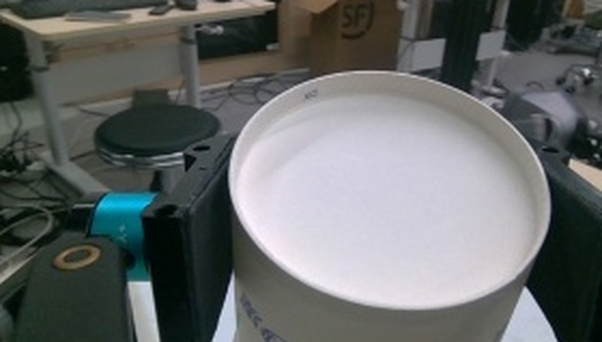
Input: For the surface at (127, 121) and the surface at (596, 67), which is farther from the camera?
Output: The surface at (596, 67)
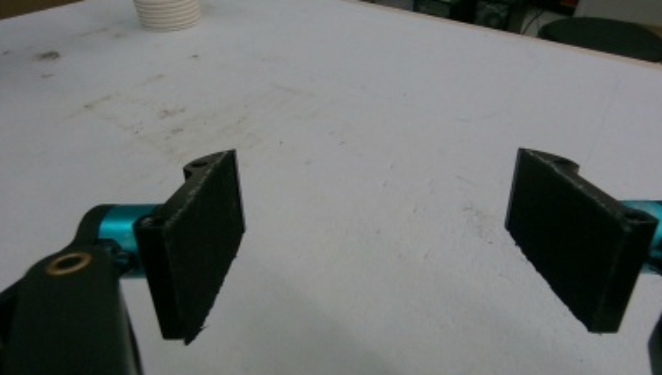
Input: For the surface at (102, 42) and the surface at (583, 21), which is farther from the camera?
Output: The surface at (583, 21)
